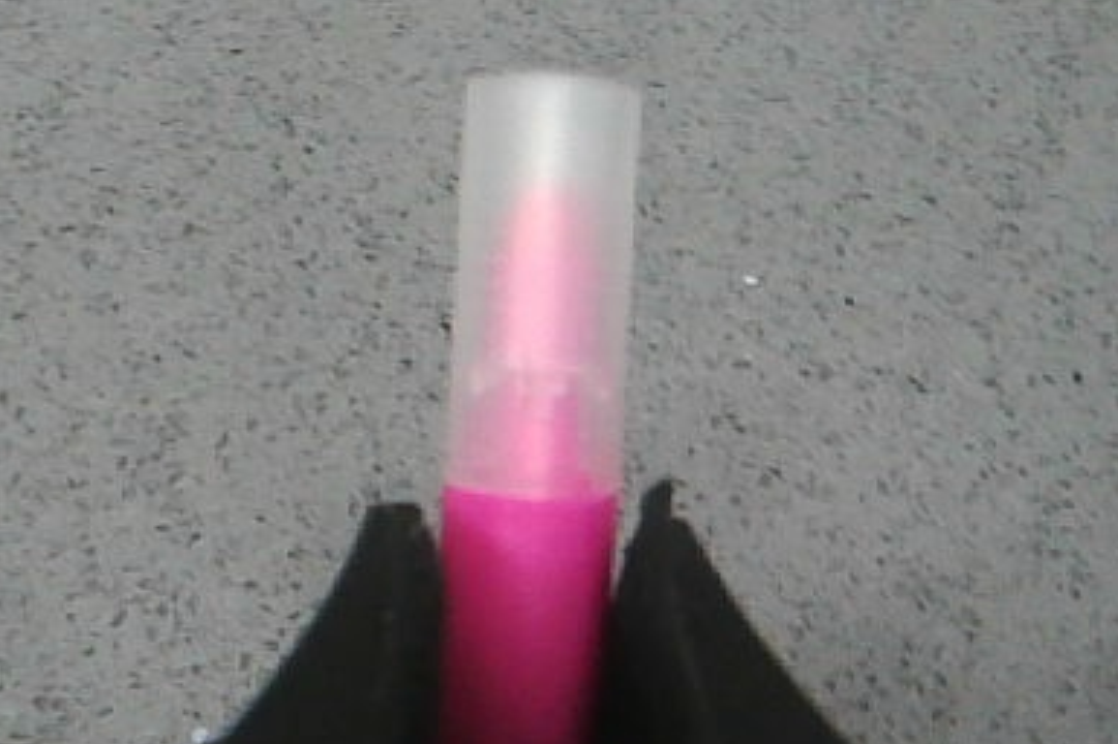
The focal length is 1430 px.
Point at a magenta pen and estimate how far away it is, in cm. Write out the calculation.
Pixel: (547, 146)
Opposite edges: (442, 517), (614, 527)
Size in the image = sqrt((614 - 442)^2 + (527 - 517)^2) = 172 px
Real size ≈ 1.2 cm
Depth = focal length * real size / size in the image = 1430 * 1.2 / 172 = 10.0 cm
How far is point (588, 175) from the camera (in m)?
0.103
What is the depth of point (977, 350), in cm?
29.1
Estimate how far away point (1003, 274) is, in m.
0.304
